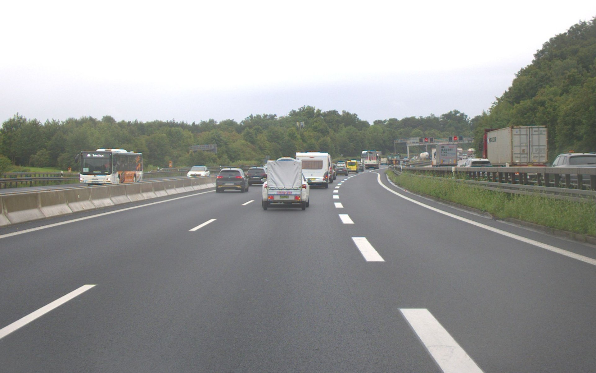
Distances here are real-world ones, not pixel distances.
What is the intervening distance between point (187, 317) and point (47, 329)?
1.47 meters

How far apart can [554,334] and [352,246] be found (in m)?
10.9

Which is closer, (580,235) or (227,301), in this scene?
(227,301)

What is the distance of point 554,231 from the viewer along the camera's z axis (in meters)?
26.7

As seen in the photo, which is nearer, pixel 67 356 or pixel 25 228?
pixel 67 356

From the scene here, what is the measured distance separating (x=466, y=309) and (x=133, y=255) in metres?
8.35

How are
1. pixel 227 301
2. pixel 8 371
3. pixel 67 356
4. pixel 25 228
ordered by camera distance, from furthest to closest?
pixel 25 228
pixel 227 301
pixel 67 356
pixel 8 371

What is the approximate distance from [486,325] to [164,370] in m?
3.72

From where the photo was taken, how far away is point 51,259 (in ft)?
58.5

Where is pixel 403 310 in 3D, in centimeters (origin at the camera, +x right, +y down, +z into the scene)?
(116, 138, 1149)

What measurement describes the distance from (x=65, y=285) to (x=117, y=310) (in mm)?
2675

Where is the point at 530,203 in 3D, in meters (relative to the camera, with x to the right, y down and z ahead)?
(7.00, 0.61, 31.69)

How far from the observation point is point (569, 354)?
882 cm

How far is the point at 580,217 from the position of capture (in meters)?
24.6

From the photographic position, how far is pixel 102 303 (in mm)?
12021

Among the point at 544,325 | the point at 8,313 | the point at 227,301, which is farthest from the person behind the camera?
the point at 227,301

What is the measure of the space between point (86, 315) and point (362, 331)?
3.00 m

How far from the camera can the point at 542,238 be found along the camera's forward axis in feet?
77.9

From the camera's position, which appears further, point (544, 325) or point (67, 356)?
point (544, 325)

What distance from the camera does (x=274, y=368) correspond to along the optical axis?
8199 millimetres

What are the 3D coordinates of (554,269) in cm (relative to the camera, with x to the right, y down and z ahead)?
(397, 132, 1633)

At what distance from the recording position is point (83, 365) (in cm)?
824

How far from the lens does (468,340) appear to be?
9605 mm
